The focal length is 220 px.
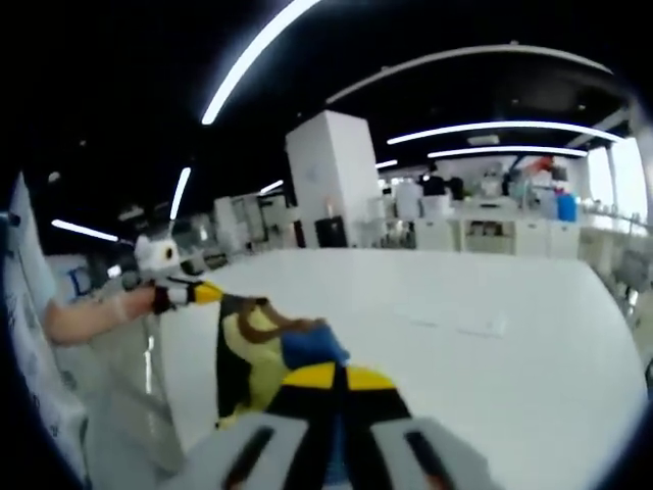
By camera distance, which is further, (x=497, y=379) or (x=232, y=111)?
(x=232, y=111)

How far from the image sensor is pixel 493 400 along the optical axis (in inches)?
8.43

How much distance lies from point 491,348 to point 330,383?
402 mm

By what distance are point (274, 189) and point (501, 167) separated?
6.206 metres

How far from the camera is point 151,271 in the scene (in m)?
0.274

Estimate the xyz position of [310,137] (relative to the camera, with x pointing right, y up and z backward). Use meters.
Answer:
(-0.386, 1.963, -2.879)

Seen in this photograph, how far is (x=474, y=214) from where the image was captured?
201.0cm

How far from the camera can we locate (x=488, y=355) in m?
0.305

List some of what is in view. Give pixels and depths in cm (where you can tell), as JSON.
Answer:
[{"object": "garment", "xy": [260, 347]}, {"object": "white pillar", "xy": [332, 179], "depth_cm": 288.5}]

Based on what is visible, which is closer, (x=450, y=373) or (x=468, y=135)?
(x=450, y=373)

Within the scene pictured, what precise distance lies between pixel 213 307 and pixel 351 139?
10.054 ft

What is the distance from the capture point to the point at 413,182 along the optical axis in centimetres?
230.5

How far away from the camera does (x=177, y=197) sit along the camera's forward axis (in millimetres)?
4048

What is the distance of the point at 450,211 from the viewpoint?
2.280 metres

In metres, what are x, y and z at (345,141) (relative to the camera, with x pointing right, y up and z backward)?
(0.145, 1.842, -2.831)

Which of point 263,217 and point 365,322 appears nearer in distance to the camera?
point 365,322

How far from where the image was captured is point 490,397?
0.223 metres

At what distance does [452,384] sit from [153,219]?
255.04 inches
